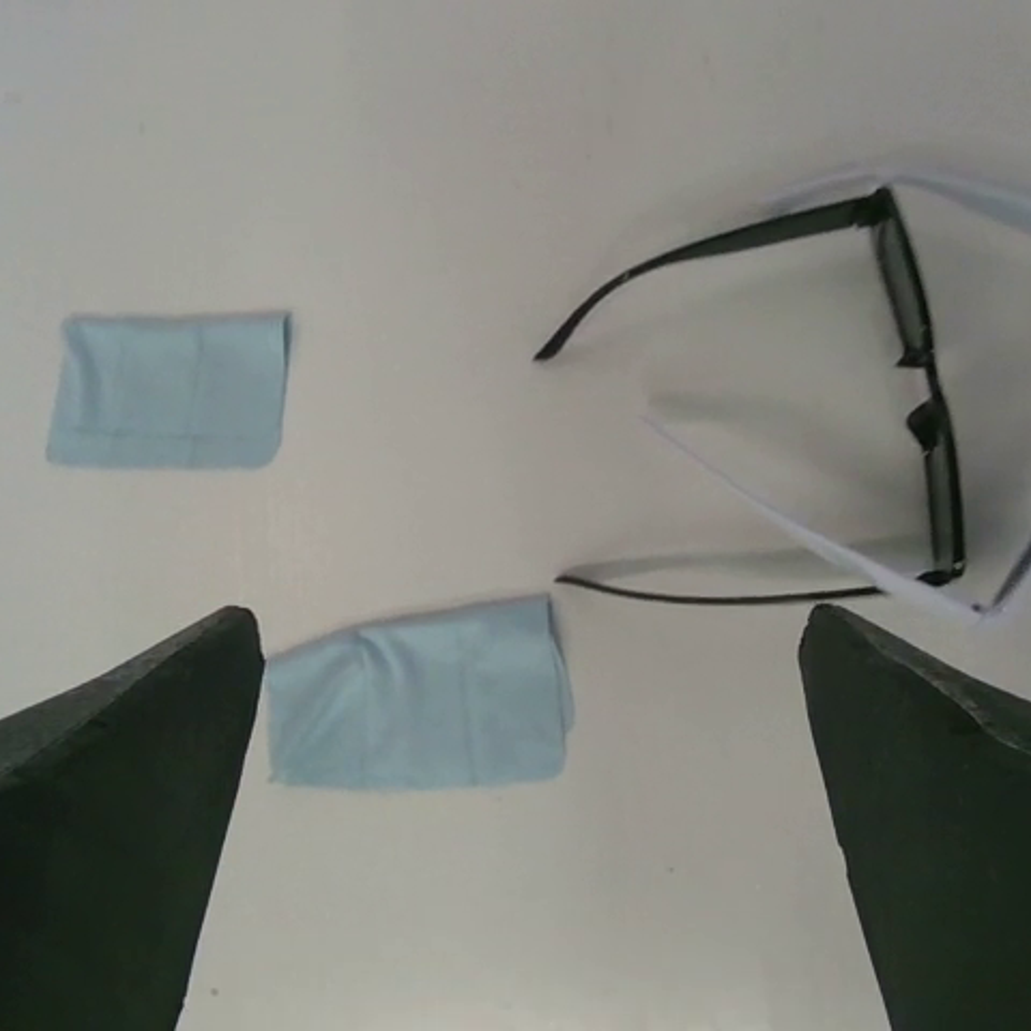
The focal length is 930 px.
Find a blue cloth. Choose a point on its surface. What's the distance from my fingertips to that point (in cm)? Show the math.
Where the fingertips would meet: pixel (529, 622), depth ≈ 14.9 cm
Blue cloth: pixel (415, 703), depth ≈ 38.7 cm
Forward = object depth - fingertip depth = 38.7 - 14.9 = 23.8 cm
Right of the fingertips ≈ -5.1 cm
Down from the fingertips ≈ 6.1 cm
Distance = √(forward² + right² + down²) = √(23.8² + (-5.1)² + 6.1²) = 25.1 cm
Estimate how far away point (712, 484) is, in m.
0.37
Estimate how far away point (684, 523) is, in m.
0.37
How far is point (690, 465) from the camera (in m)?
0.37
